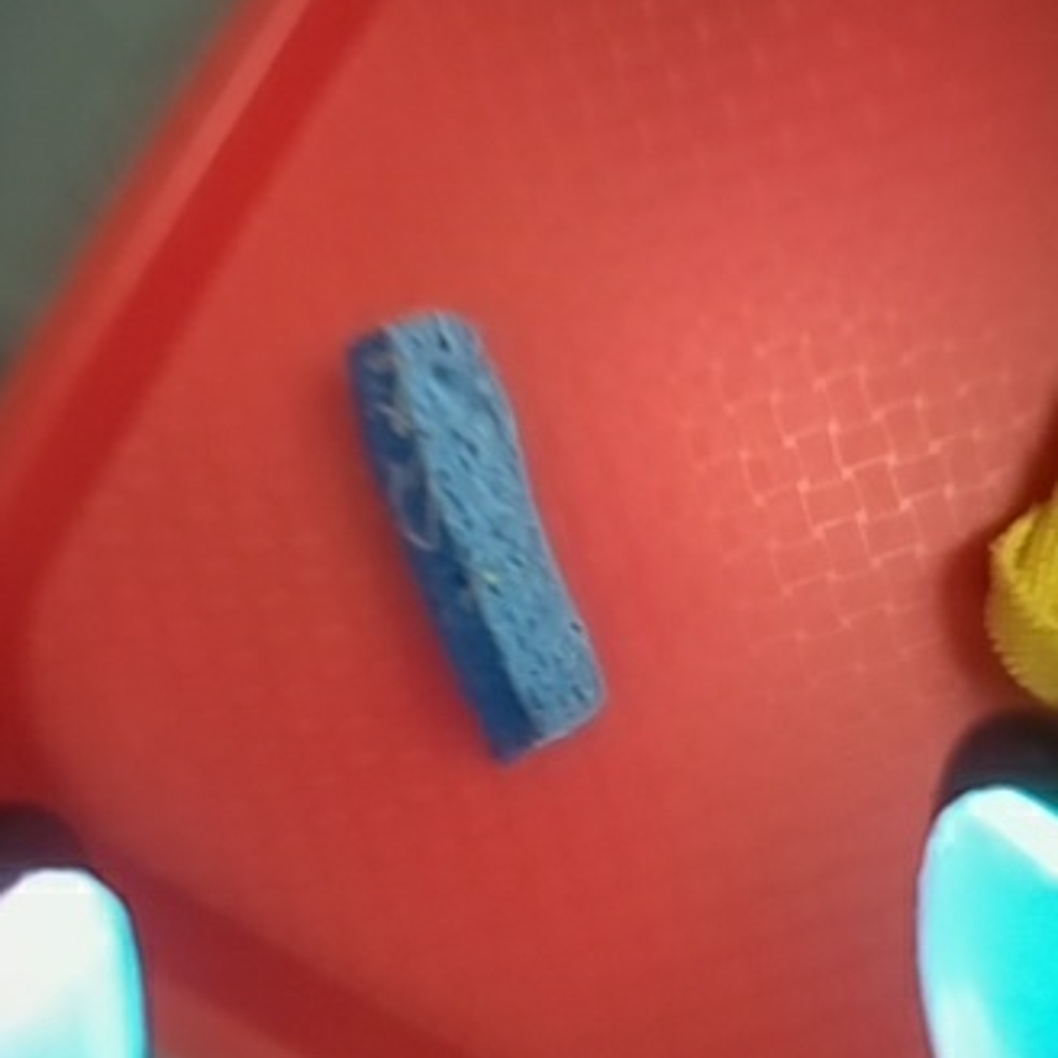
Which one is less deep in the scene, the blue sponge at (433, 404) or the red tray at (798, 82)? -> The blue sponge is closer to the camera.
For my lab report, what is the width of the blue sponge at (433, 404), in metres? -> Something like 0.020 m.
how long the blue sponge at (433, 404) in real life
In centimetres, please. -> Probably 6.6 cm.
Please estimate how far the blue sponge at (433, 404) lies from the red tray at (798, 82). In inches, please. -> Looks like 3.6 in.
